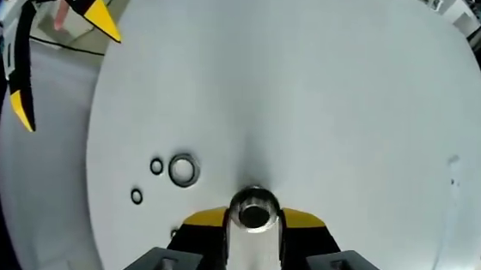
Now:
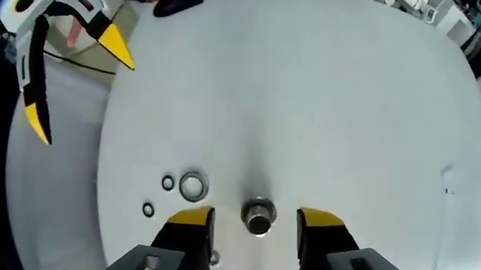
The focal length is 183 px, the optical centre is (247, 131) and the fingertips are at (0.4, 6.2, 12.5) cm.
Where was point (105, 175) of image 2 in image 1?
[94, 159]
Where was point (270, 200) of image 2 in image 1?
[267, 190]
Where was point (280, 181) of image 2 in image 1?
[277, 169]
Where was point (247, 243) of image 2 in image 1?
[242, 236]
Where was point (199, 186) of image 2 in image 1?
[189, 170]
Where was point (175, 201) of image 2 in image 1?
[165, 186]
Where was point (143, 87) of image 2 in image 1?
[132, 66]
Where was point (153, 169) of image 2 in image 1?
[142, 152]
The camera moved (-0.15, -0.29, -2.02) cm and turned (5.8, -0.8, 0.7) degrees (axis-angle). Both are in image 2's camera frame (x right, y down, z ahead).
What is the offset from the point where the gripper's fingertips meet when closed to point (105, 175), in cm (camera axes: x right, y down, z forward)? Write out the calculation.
Same point in image 1: (94, 159)
Lens distortion: too large to triangulate
Depth by eye ~ 19.8 cm
Right of the camera ~ -20.4 cm
Down from the camera ~ 6.4 cm
From the fingertips = (right, down, depth) - fingertips = (-20.4, 6.4, 19.8) - (0.4, 6.2, 12.5) = (-20.8, 0.2, 7.3) cm
Between the fingers? no
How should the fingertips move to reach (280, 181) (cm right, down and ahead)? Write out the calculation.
Same point in image 1: (277, 169)
Lens distortion: small
Corrected for the turn = (277, 169) rotated by (-5.8, 0.8, -0.7) degrees = (281, 189)
Shift in y = 189 - 181 = 8 px, too small to triangulate
Depth by eye ~ 18.9 cm
Right of the camera ~ 3.5 cm
Down from the camera ~ 5.4 cm
From the fingertips = (right, down, depth) - fingertips = (3.5, 5.4, 18.9) - (0.4, 6.2, 12.5) = (3.1, -0.8, 6.4) cm
Between the fingers? no
